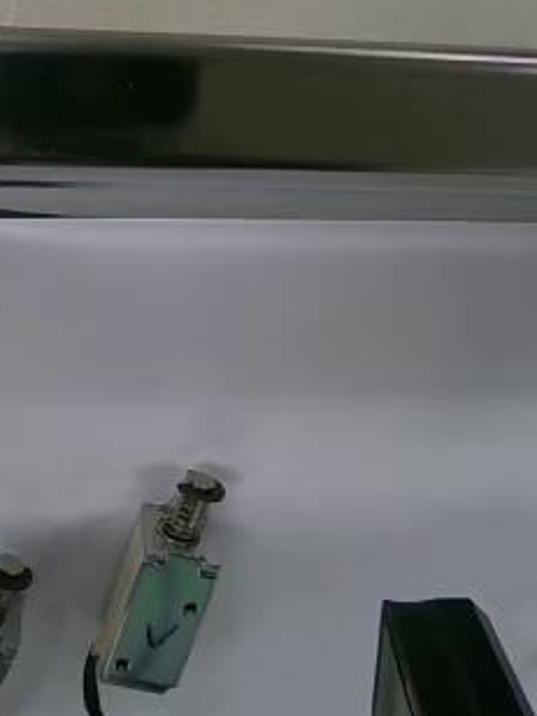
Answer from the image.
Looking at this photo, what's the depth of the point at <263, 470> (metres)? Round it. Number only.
0.13

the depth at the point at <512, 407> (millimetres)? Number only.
132

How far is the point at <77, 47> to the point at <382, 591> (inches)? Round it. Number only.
4

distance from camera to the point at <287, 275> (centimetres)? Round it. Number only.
12

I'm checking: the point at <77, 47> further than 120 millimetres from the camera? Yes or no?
no

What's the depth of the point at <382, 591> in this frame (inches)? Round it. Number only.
5

